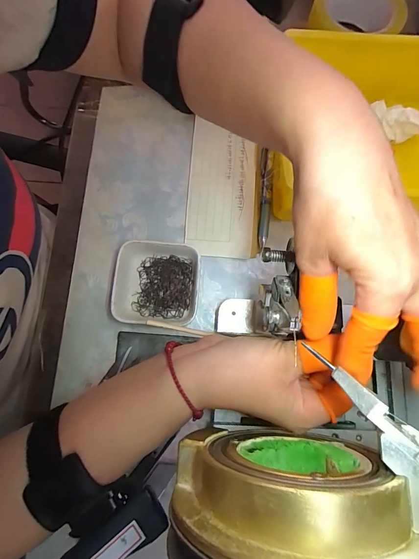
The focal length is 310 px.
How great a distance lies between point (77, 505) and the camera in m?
0.193

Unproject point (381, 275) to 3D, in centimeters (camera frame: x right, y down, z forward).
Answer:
(7.6, -0.2, 13.8)

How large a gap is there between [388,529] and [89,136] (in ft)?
1.353

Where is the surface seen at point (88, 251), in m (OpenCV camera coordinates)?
(-0.129, -0.030, 0.334)

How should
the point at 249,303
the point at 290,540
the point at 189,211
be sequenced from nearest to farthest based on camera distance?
1. the point at 290,540
2. the point at 249,303
3. the point at 189,211

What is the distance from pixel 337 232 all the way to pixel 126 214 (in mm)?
257

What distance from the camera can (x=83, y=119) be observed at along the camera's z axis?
0.368m

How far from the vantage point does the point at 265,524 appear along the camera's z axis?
4.54 inches

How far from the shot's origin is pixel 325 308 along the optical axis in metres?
0.172

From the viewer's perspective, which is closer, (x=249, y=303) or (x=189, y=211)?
(x=249, y=303)

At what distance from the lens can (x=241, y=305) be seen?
305 millimetres

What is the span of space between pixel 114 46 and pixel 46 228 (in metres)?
0.230

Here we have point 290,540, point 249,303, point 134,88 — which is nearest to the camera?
point 290,540

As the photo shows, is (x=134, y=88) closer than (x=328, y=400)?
No

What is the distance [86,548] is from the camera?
0.643 ft

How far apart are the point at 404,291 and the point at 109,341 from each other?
0.260 metres

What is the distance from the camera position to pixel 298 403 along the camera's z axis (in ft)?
0.634

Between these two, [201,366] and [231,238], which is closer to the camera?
[201,366]

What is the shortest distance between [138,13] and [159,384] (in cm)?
23.5

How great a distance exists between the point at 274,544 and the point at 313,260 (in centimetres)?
11.8

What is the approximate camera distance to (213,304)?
1.059 feet

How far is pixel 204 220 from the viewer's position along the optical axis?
1.114 feet

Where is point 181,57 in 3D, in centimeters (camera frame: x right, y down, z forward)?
(-1.6, -12.6, 17.6)
